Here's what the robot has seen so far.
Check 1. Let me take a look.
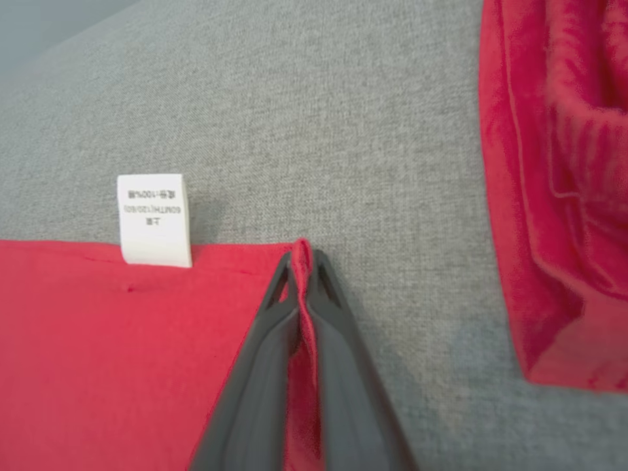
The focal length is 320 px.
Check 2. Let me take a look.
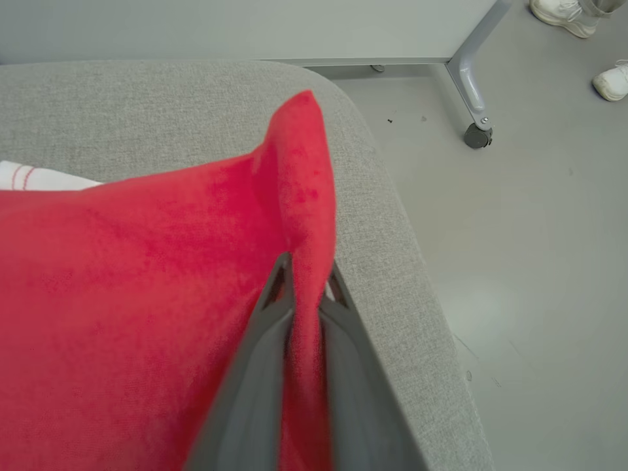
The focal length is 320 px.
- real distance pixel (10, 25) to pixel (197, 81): 0.43 metres
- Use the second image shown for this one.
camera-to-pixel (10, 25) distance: 0.40 metres
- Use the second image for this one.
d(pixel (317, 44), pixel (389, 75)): 0.26 metres
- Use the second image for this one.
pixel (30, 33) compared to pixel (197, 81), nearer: pixel (197, 81)
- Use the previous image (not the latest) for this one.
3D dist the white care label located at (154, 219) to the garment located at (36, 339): 0.08 metres
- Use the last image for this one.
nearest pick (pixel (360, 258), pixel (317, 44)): pixel (360, 258)
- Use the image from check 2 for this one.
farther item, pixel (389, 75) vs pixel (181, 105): pixel (389, 75)
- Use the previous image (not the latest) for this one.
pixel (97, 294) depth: 0.12 metres
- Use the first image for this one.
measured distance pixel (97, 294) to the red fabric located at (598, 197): 0.15 metres
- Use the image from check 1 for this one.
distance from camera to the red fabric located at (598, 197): 0.06 metres
